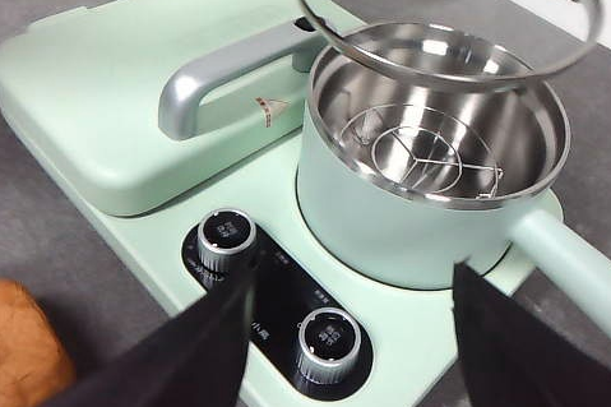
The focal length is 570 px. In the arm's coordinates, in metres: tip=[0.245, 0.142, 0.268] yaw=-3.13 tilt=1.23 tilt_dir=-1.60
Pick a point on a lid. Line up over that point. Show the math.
Lid: pixel (436, 27)
Where the gripper would land: below the picture
Offset right in the picture ≈ 0.068 m
Offset up in the picture ≈ 0.274 m
Picture right, in the arm's axes = (cos(yaw), sin(yaw)) = (cos(-3.13), sin(-3.13)) = (-1.000, -0.012)
Picture up, in the arm's axes = (-sin(yaw), cos(yaw)) = (0.012, -1.000)
Move = offset right × picture right + offset up × picture up = 0.068 × (-1.000, -0.012) + 0.274 × (0.012, -1.000) = (-0.065, -0.275) m
New position = tip + move = (0.245, 0.142) + (-0.065, -0.275) = (0.180, -0.133) m
Length of the move = √((-0.065)² + (-0.275)²) = 0.283 m
Lined up to begin with (within 0.02 m)? 0.283 ≥ 0.02, so no
